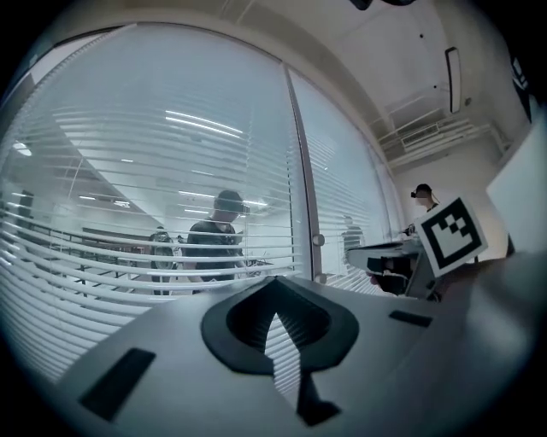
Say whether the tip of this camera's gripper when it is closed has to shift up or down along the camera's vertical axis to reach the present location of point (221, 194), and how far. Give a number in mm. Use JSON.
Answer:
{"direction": "up", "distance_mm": 95}

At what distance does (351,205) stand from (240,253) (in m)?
0.48

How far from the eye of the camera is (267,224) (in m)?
0.26

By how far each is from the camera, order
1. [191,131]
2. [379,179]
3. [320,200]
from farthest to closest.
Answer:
[379,179], [320,200], [191,131]

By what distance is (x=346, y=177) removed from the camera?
1.710 ft

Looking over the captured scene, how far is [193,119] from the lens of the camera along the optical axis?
0.21 metres

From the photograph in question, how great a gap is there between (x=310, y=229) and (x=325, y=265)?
0.386 ft

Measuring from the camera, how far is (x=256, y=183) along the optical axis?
0.27 m

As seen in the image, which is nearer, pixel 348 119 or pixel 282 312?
pixel 282 312

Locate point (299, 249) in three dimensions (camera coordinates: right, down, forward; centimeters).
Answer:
(5.8, 7.5, 28.9)

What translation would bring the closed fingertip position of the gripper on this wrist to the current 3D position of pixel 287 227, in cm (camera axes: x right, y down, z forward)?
(2.2, -3.0, 17.5)

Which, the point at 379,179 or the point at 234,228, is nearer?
the point at 234,228

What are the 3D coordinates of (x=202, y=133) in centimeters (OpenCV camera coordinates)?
(-14.5, -17.1, 21.6)

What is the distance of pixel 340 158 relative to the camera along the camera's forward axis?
53.4cm

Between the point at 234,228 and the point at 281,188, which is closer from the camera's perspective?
the point at 234,228

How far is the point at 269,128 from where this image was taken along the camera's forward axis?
32.2 cm

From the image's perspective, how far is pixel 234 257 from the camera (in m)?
0.21

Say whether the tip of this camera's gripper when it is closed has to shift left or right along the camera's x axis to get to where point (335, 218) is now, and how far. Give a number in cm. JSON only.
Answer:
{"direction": "right", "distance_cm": 19.2}

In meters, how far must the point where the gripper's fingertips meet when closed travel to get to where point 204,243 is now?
0.14

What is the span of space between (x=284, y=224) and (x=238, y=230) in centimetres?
10.4

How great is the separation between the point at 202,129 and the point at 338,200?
1.471 feet

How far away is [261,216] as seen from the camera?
0.841ft

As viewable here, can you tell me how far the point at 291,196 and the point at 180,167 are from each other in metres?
0.24

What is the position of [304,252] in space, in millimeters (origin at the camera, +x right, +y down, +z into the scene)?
(72, 83, 294)

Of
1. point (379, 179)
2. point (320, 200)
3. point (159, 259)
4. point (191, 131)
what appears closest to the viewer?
point (159, 259)

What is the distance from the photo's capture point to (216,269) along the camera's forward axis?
189 millimetres

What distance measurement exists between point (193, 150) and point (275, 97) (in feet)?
1.31
